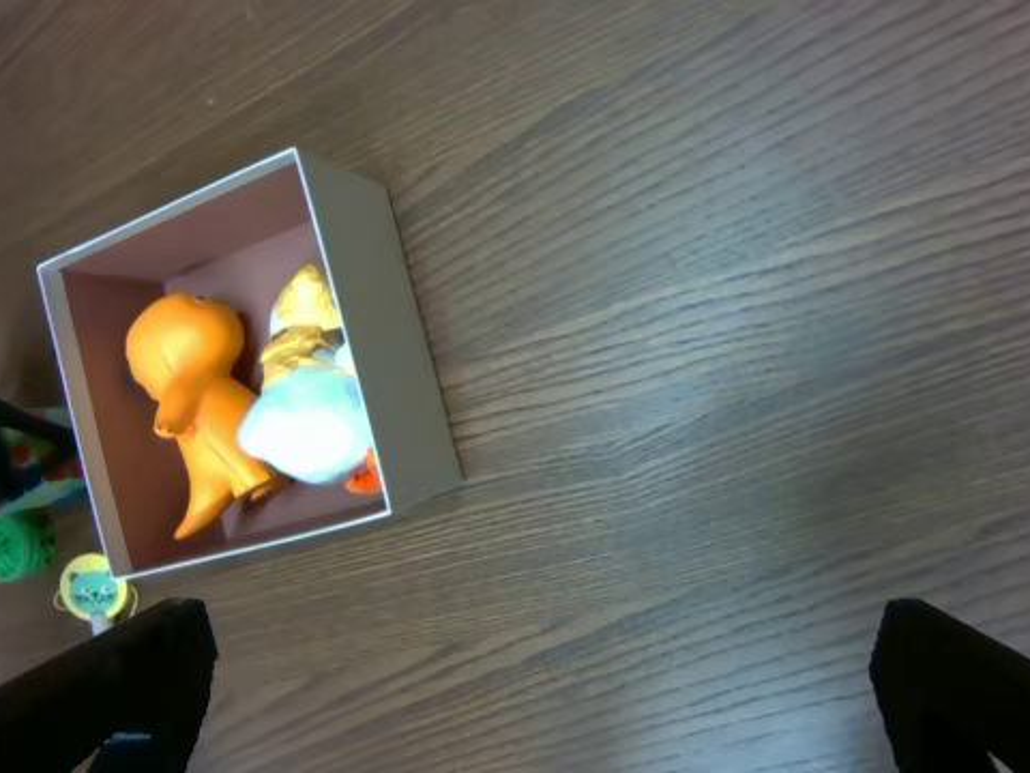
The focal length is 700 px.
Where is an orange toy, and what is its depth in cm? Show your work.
Location: (187, 329)
Opposite edges: (171, 294), (227, 503)
Size in the image = √((227 - 171)² + (503 - 294)²) = 216 px
True size ≈ 13.3 cm
Depth = focal length × true size / size in the image = 700 × 13.3 / 216 = 43.1 cm
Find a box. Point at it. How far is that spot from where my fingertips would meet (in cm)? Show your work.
Where the fingertips would meet: pixel (530, 639), depth ≈ 9.5 cm
Box: pixel (292, 222), depth ≈ 44.8 cm
Ahead = object depth - fingertip depth = 44.8 - 9.5 = 35.3 cm
Right of the fingertips ≈ -15.4 cm
Down from the fingertips ≈ -13.9 cm
Total distance = √(ahead² + right² + down²) = √(35.3² + (-15.4)² + (-13.9)²) = 40.9 cm
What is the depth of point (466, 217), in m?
0.418
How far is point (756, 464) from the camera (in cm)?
37.1
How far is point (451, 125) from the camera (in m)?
0.419
